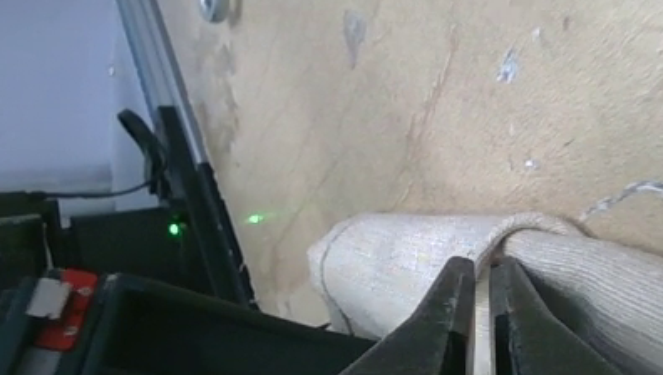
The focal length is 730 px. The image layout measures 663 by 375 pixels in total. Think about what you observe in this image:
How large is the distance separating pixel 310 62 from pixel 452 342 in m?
0.190

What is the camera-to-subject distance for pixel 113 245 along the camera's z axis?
1.386 feet

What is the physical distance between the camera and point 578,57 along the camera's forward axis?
13.8cm

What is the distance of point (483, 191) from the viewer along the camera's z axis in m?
0.176

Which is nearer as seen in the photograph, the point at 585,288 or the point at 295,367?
the point at 585,288

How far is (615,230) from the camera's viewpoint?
0.133 meters

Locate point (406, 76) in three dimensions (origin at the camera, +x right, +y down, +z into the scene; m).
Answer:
(0.021, -0.031, 0.207)

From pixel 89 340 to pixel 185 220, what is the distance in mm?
250

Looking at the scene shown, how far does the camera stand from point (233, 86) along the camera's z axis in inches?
14.78

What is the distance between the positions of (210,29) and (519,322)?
0.332 meters

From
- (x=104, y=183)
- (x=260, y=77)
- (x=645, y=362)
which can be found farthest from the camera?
(x=104, y=183)

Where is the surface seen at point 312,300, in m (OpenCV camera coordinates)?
(-0.007, 0.045, 0.300)

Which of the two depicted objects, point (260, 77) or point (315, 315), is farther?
point (260, 77)

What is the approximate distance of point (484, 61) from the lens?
0.555 ft

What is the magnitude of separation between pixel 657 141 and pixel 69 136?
0.709 m

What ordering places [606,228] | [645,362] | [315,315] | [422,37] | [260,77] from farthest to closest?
[260,77] > [315,315] > [422,37] > [606,228] > [645,362]

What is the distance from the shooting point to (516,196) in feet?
0.535

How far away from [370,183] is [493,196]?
0.231ft

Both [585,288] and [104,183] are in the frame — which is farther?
[104,183]

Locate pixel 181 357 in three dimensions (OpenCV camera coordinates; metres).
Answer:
(-0.038, 0.044, 0.201)

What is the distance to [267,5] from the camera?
314mm

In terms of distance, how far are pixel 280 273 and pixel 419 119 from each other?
0.152 meters

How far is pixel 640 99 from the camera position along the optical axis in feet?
0.407
